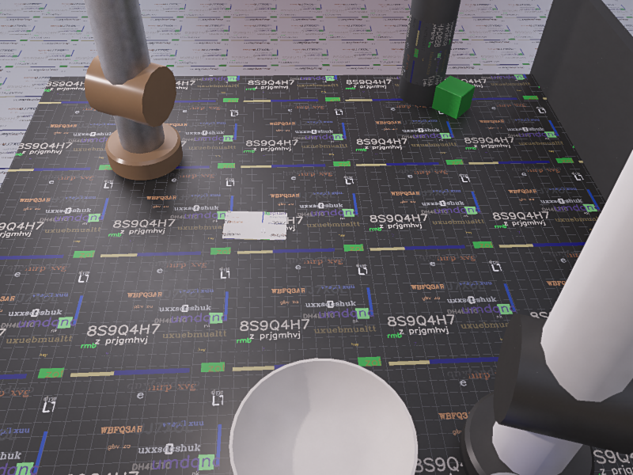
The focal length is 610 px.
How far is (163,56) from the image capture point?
2670mm

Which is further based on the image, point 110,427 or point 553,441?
point 110,427

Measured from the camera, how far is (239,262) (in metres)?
0.787

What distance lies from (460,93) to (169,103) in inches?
18.48

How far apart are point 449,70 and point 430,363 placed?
2.209 meters

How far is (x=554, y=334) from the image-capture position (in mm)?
454

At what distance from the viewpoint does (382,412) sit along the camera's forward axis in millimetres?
624

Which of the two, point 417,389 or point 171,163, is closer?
point 417,389

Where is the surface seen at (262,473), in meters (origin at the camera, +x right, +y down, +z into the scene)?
(-0.052, 0.228, 0.584)

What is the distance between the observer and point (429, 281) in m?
0.775

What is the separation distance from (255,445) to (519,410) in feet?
0.863

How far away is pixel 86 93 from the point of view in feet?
2.690

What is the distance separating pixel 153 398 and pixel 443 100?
67.2 centimetres

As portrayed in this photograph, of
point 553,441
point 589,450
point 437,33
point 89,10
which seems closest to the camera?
point 553,441

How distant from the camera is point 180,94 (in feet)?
3.450

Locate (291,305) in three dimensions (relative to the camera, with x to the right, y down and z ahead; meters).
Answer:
(-0.031, 0.083, 0.742)

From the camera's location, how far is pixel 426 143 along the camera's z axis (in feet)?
3.200
